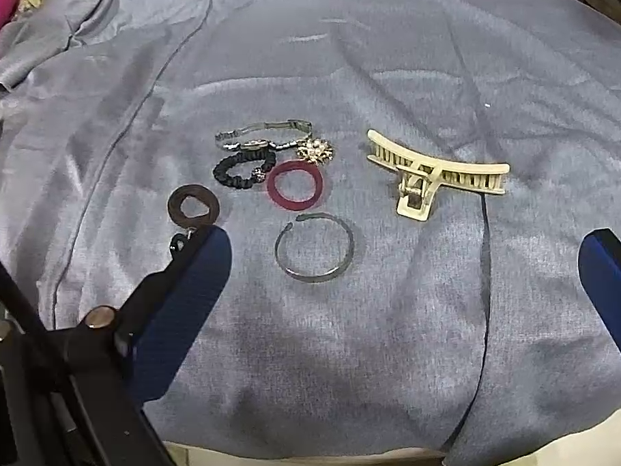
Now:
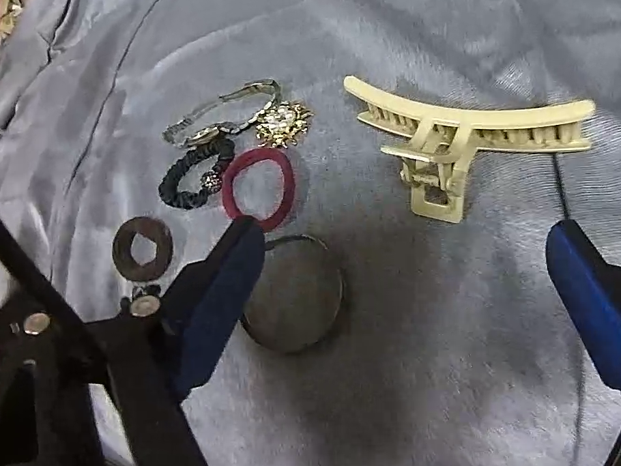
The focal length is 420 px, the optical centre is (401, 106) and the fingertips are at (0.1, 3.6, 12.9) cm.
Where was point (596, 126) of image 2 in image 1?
[509, 183]
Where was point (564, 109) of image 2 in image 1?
[494, 166]
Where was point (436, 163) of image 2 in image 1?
[422, 180]
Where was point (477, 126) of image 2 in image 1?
[444, 169]
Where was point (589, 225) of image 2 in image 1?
[498, 228]
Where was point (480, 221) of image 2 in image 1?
[437, 221]
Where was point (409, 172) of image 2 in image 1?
[404, 185]
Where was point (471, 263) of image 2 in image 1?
[429, 242]
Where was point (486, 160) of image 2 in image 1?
[444, 190]
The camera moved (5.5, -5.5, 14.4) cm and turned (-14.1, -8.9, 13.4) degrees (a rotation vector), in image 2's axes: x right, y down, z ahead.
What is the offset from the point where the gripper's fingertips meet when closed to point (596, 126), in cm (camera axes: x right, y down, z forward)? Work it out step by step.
Same point in image 1: (509, 183)
Lens distortion: noticeable, but triangulation still works here
With the camera's turn undone = (509, 183) rotated by (14.1, 8.9, -13.4) degrees = (584, 45)
Disparity in y = 45 - 126 = -81 px
Pixels from centre = 45 - 106 = -61 px
Depth = (focal length × move down - pixels from centre × move ahead) / disparity = (420 × (-5.5) - (-61) × 14.4) / (-81) = (-2310 - (-878.4)) / (-81) = -1431.6 / (-81) = 17.7 cm
Right of the camera ≈ 8.9 cm
Down from the camera ≈ 0.9 cm
From the fingertips = (right, down, depth) - fingertips = (8.9, 0.9, 17.7) - (0.1, 3.6, 12.9) = (8.8, -2.7, 4.8) cm
Between the fingers? no
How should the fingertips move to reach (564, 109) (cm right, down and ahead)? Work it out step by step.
Same point in image 1: (494, 166)
Lens distortion: small
With the camera's turn undone = (494, 166) rotated by (14.1, 8.9, -13.4) degrees = (565, 31)
Disparity in y = 31 - 109 = -78 px
Pixels from centre = 31 - 106 = -75 px
Depth = (focal length × move down - pixels from centre × move ahead) / disparity = (420 × (-5.5) - (-75) × 14.4) / (-78) = (-2310 - (-1080)) / (-78) = -1230 / (-78) = 15.8 cm
Right of the camera ≈ 6.5 cm
Down from the camera ≈ 0.1 cm
From the fingertips = (right, down, depth) - fingertips = (6.5, 0.1, 15.8) - (0.1, 3.6, 12.9) = (6.4, -3.5, 2.9) cm
Between the fingers? no
